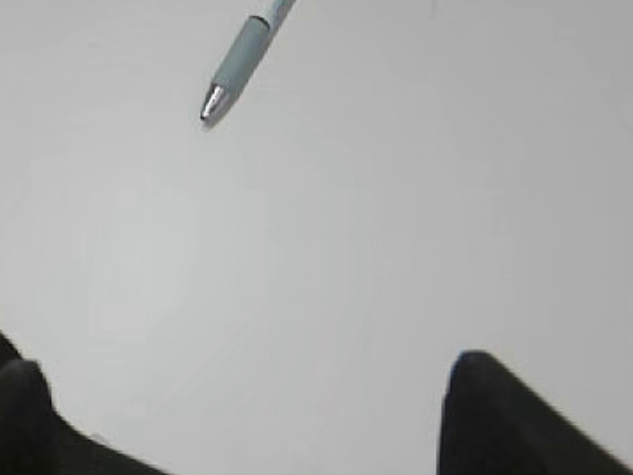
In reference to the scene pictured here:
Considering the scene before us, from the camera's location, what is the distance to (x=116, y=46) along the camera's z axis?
1.229 ft

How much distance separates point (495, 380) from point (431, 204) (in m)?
0.248

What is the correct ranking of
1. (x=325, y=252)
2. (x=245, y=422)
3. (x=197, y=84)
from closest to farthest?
(x=245, y=422) → (x=325, y=252) → (x=197, y=84)

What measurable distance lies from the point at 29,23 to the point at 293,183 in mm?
139

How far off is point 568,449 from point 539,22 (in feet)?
1.099

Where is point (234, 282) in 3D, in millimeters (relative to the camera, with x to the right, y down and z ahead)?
(-31, 17, 333)

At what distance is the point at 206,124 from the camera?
362 mm

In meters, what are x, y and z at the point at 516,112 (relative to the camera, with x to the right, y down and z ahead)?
(0.085, -0.053, 0.377)

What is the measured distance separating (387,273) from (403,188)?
0.039 metres

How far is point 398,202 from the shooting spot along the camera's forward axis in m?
0.354

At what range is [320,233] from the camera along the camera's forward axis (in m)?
0.345

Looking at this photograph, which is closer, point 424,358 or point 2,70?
point 424,358

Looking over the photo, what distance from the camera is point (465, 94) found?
378 mm

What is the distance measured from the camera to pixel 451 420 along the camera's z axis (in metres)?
0.117

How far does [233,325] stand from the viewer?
326 millimetres

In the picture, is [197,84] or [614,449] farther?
[197,84]

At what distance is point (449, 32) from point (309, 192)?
0.103 meters

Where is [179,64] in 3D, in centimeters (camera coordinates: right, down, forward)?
(-5.9, -7.5, 37.3)

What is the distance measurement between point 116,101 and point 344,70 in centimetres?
9.9

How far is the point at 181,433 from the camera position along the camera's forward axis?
12.12 inches

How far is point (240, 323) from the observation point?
1.071 ft

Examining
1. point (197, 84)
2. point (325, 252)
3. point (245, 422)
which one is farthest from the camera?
point (197, 84)

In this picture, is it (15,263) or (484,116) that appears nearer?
(15,263)
